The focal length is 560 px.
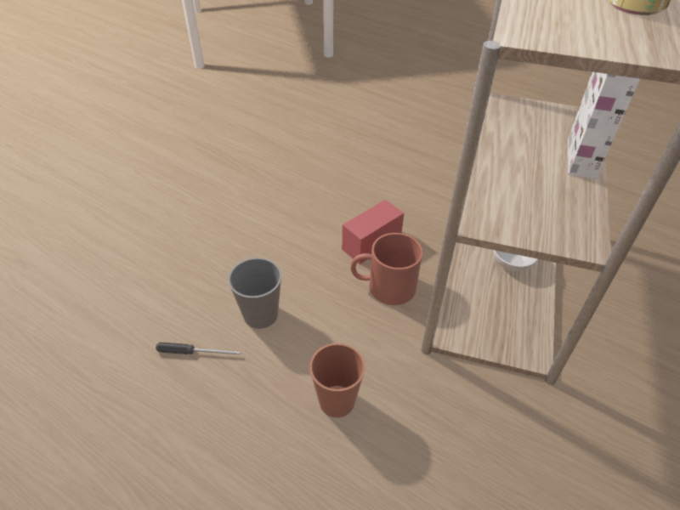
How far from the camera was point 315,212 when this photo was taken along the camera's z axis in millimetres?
1192

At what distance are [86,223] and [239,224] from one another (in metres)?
0.32

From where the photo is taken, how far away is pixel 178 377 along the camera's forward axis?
35.97 inches

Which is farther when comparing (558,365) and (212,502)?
(558,365)

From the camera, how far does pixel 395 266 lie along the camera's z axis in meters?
1.07

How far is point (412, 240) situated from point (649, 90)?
39.70 inches

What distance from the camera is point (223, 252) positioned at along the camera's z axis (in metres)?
1.11

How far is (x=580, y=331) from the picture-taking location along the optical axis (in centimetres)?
80.1

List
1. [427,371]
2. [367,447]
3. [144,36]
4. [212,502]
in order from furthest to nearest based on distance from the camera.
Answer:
[144,36]
[427,371]
[367,447]
[212,502]

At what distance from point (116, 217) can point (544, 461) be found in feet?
3.06

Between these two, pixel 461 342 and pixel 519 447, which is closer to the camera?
pixel 519 447

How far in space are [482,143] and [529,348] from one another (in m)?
0.35

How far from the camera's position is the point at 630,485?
80.0 centimetres

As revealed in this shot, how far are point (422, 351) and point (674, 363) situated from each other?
42.5 centimetres

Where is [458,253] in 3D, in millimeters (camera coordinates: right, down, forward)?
(232, -2, 1093)

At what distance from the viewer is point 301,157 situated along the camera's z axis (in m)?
1.32

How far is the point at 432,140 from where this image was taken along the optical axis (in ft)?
4.51

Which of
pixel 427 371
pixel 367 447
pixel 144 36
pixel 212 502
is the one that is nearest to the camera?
pixel 212 502

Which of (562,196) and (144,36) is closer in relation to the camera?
(562,196)

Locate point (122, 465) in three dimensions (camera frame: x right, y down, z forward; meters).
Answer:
(-0.317, 0.307, 0.813)

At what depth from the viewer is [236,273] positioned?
0.95 meters

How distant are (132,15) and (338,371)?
153.2 centimetres

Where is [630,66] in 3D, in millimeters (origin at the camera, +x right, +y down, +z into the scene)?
(279, -181, 536)
